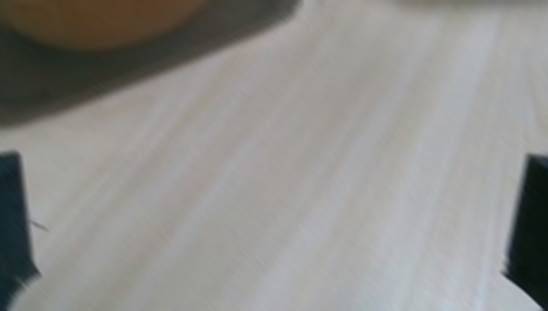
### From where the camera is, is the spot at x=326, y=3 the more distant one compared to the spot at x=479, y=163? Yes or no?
yes

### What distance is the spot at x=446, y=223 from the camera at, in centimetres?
21.3 centimeters

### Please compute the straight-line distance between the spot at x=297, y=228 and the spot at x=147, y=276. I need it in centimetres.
5.9 centimeters

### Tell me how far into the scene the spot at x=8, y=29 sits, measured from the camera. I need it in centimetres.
17.3 centimeters

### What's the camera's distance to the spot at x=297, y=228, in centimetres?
19.8 centimeters

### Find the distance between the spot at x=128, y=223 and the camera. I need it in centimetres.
18.5 centimeters

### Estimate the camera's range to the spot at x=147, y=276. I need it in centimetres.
17.3 centimeters

